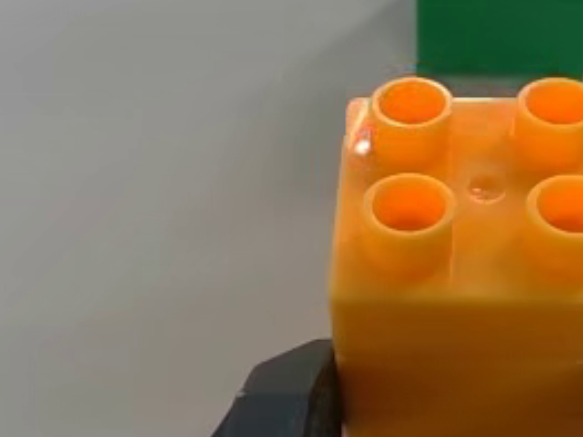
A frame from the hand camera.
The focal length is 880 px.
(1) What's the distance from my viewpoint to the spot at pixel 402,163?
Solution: Around 9.6 cm.
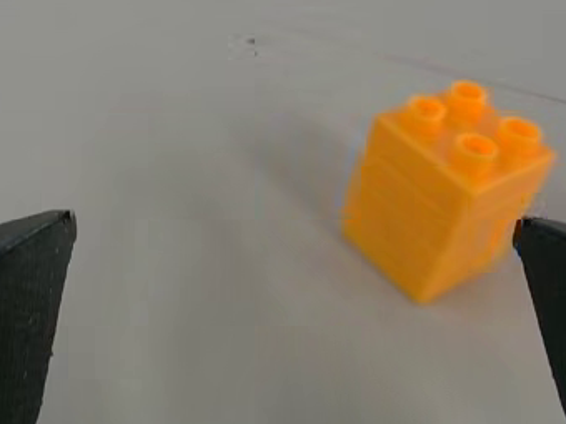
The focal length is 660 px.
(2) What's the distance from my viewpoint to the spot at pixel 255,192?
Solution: Around 18.4 cm.
